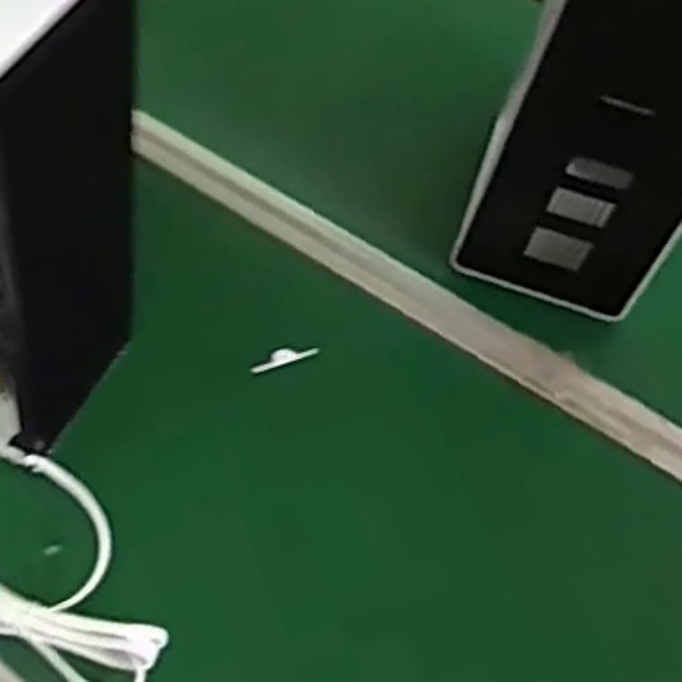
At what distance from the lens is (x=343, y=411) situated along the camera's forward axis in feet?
2.514

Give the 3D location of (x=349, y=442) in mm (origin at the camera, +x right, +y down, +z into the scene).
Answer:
(4, 75, 760)

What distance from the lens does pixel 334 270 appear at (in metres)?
0.800

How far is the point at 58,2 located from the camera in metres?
0.455

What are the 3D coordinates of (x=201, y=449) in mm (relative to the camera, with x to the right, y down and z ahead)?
(-105, 81, 753)

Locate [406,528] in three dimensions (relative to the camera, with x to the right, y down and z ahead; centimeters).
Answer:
(4.4, 13.3, 73.9)

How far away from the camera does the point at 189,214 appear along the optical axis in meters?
0.780

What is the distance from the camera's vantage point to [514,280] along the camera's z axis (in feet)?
2.839

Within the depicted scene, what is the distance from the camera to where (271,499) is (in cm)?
74.6

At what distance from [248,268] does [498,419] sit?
21.6 centimetres

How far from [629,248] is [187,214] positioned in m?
0.333

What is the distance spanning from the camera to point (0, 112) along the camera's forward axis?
0.435 meters

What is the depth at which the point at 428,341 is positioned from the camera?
785mm

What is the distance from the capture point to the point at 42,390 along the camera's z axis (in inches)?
25.93
